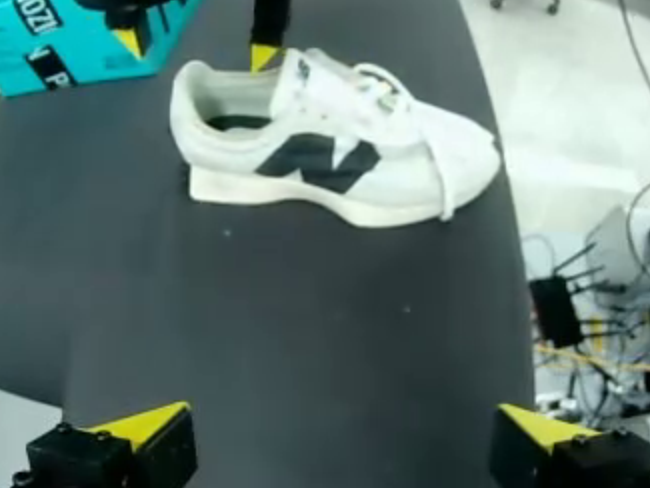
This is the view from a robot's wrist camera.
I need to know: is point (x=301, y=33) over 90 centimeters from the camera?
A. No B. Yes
A

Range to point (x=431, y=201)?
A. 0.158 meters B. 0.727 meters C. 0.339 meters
C

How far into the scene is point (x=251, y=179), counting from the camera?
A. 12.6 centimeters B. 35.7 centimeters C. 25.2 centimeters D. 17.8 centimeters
B

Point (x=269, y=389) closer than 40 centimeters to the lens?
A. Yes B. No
A

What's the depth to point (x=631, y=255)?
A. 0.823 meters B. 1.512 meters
A

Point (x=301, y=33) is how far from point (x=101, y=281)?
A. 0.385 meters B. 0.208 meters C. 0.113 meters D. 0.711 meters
A

